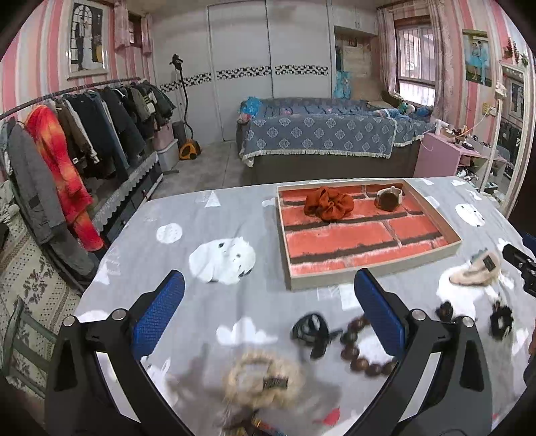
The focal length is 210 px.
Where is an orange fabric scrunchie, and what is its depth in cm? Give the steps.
Position in the image: (326, 203)
Edge pixels: (306, 196), (349, 212)
Size in pixels = sqrt((349 - 306)^2 + (212 - 196)^2) = 46 px
Real size ≈ 8.9 cm
Distance = focal length * real size / size in pixels = 210 * 8.9 / 46 = 40.6 cm
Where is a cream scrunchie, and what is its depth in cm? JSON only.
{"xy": [246, 388], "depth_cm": 15.3}
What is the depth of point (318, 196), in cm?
38.4
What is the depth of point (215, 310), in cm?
25.4
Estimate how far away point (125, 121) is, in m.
1.274
